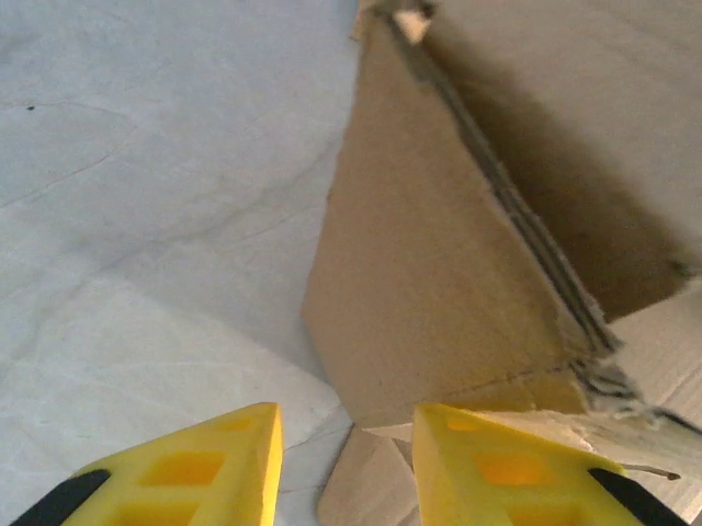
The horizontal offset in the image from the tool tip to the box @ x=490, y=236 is 0.8 inches to the right.
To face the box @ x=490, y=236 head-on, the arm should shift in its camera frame up.
